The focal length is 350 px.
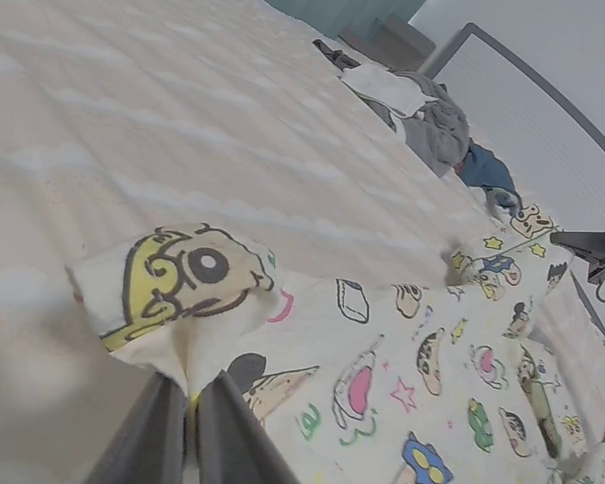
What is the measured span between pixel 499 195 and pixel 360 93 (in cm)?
42.7

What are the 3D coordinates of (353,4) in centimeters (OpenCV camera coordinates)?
(32.0, -113.9, 153.4)

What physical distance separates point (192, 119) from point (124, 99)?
0.060 m

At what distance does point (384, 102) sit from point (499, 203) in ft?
1.241

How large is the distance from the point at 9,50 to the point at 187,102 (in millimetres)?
153

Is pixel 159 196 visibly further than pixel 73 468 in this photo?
Yes

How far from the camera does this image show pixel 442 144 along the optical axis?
692 millimetres

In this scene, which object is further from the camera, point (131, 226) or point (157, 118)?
point (157, 118)

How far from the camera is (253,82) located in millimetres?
404

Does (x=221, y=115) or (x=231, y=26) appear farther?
(x=231, y=26)

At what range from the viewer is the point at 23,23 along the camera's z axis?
0.191 m

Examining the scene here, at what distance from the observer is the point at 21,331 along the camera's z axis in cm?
10.4

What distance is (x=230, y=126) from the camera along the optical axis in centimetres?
30.0

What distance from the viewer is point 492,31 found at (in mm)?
1492

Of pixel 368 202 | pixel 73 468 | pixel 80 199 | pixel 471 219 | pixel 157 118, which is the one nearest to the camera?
pixel 73 468

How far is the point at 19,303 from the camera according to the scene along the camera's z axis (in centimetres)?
10.7

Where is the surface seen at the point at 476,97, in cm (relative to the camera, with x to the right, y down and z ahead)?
(84.6, -62.9, 155.5)

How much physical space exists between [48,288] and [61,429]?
5.7 centimetres

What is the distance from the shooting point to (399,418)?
21.4 cm

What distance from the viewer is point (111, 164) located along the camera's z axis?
7.02 inches

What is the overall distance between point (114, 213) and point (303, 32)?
97.4 centimetres

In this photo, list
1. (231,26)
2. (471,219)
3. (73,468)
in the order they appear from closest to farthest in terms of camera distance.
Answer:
1. (73,468)
2. (231,26)
3. (471,219)

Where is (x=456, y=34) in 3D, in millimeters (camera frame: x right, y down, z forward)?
(843, -989, 1602)
